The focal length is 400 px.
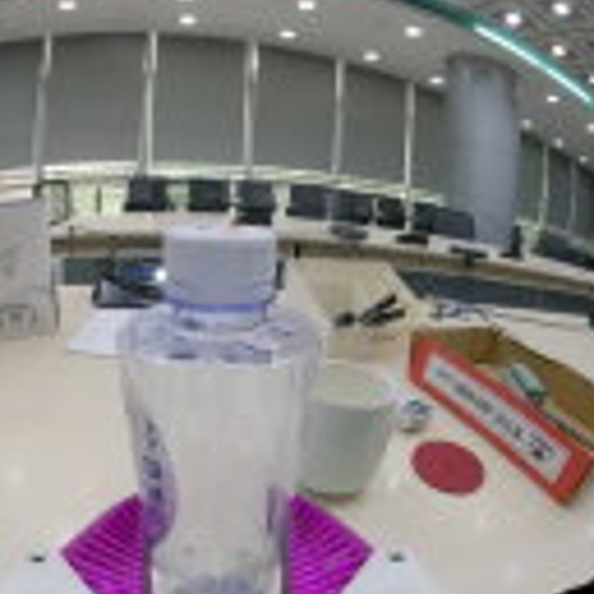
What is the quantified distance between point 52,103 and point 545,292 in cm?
555.4

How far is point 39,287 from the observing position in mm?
541

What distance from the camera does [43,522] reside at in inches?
9.15

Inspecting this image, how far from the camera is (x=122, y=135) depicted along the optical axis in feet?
14.665

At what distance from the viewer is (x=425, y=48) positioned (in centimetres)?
406.5

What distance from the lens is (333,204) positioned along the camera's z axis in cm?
548.5

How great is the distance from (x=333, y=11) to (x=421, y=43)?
1.193m

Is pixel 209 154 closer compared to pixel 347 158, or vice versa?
pixel 209 154

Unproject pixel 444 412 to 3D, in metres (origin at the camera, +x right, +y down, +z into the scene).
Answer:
(0.204, 0.147, 0.501)

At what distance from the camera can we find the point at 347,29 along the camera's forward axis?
3.966 meters

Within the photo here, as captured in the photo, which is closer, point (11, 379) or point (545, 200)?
point (11, 379)

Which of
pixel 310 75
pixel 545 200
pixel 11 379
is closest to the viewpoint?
pixel 11 379

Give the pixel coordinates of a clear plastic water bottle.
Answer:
(218, 425)

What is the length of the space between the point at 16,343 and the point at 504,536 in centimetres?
70.6

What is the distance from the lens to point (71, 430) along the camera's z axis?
0.355m

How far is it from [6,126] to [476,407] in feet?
18.151

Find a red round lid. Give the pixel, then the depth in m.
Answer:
(453,467), 0.382 m

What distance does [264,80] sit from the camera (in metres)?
4.975

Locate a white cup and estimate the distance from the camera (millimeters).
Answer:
(352,421), 297 millimeters

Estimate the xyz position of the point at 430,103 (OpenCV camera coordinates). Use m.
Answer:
(2.400, -3.282, 5.983)
